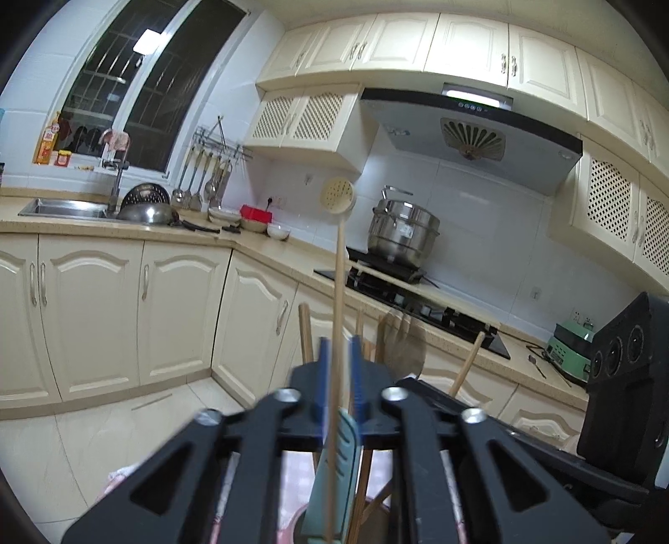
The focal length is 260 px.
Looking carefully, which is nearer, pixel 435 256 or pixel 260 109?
pixel 435 256

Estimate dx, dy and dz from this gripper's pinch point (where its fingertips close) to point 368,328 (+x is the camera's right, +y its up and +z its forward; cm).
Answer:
(9.9, -11.6, 66.4)

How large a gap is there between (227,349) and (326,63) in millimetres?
1580

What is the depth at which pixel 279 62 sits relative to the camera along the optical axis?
1185 millimetres

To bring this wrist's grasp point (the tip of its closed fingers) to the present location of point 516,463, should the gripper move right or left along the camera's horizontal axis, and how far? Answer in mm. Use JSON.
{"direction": "right", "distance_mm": 48}

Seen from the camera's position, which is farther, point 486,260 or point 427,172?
point 427,172

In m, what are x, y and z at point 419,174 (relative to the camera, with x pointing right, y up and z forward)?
(0.441, 0.567, 1.256)

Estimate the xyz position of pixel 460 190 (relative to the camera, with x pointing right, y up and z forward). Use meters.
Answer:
(0.634, 0.461, 1.155)

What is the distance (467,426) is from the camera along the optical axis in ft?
0.199

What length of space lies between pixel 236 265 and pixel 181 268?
0.839 feet

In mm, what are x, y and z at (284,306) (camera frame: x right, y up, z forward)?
(-198, -101, 954)

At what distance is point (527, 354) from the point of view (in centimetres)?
76.5

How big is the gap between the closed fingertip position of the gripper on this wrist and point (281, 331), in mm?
880

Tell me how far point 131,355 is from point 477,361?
1266 mm

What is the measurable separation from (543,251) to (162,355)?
1.861 meters

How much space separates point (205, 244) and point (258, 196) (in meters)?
0.946

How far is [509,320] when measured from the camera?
1053mm

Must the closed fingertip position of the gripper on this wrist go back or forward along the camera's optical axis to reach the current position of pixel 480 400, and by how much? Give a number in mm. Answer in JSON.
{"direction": "forward", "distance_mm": 492}

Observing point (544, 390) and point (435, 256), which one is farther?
point (435, 256)

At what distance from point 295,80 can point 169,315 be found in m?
1.436

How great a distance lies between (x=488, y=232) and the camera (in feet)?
3.609

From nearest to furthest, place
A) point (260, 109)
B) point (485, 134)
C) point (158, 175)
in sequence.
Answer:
point (485, 134), point (158, 175), point (260, 109)

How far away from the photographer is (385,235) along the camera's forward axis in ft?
3.229

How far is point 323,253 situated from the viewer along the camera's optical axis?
4.923ft

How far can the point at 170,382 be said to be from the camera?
1005 millimetres

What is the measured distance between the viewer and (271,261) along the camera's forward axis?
0.978m

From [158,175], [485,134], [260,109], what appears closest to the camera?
[485,134]
